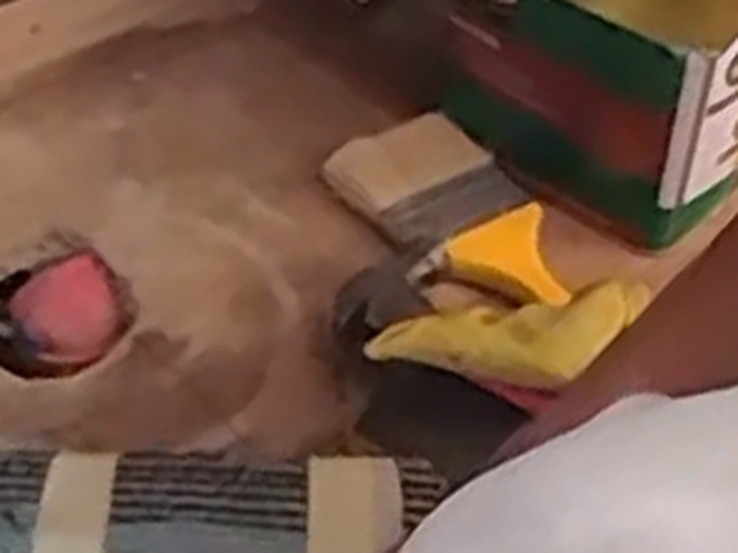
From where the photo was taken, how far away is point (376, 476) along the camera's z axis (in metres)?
0.587

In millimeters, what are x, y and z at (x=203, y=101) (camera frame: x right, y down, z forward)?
(-92, -98, 834)

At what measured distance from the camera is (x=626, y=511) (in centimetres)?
24.1

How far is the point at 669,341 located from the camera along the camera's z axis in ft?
1.456

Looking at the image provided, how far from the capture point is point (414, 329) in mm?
611

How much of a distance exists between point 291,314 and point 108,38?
0.801 feet

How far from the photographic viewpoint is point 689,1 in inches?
34.93

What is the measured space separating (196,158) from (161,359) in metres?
0.153

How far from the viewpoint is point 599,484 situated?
0.250 meters

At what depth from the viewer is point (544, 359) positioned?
0.626 m

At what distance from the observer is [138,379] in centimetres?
69.0

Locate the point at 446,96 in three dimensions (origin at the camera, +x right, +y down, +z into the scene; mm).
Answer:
(43, -100, 822)

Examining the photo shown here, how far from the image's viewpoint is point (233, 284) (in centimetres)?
73.4

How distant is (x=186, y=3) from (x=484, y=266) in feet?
0.930

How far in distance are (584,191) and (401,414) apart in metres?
0.210

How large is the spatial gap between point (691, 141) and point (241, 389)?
0.241 metres

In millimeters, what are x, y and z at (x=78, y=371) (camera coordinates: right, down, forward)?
(-138, 45, 711)
